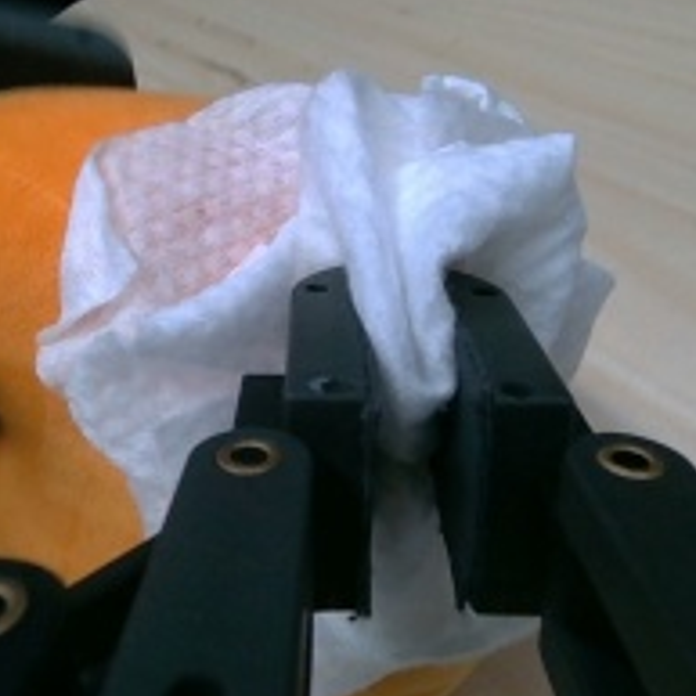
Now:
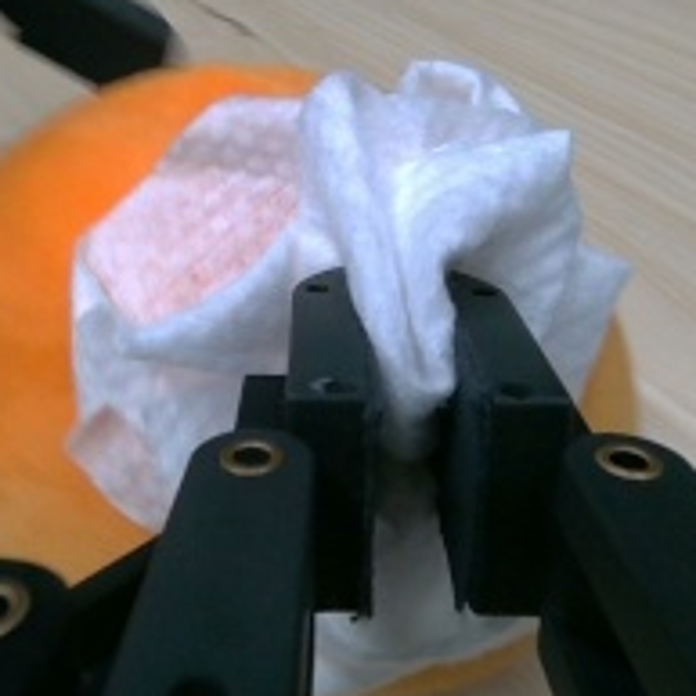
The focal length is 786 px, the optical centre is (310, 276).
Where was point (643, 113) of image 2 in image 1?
[632, 108]
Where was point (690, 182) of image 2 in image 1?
[682, 171]
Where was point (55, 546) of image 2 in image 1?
hidden
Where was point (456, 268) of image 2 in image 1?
moved
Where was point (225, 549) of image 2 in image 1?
on the gripper
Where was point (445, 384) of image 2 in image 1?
moved
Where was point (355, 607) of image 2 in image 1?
on the gripper
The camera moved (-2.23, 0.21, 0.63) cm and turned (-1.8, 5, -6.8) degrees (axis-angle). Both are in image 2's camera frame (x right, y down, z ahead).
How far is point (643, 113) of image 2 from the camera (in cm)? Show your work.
Same point in image 1: (632, 108)
Lens distortion: small
With the camera's turn undone = (632, 108) rotated by (1.8, -5, 6.8) degrees = (575, 122)
Shift in x = 575 − 643 = -68 px
Pixels from centre = 575 − 310 = 265 px
Depth = (focal length × move right − pixels from centre × move ahead) / shift = (786 × (-2.23) − 265 × 0.63) / (-68) = (-1752.78 − 166.95) / (-68) = -1919.73 / (-68) = 28.2 cm
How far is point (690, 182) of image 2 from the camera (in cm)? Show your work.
Same point in image 1: (682, 171)
Lens distortion: small
With the camera's turn undone = (682, 171) rotated by (1.8, -5, 6.8) degrees = (613, 190)
Shift in x = 613 − 690 = -77 px
Pixels from centre = 613 − 310 = 303 px
Depth = (focal length × move right − pixels from centre × move ahead) / shift = (786 × (-2.23) − 303 × 0.63) / (-77) = (-1752.78 − 190.89) / (-77) = -1943.67 / (-77) = 25.2 cm
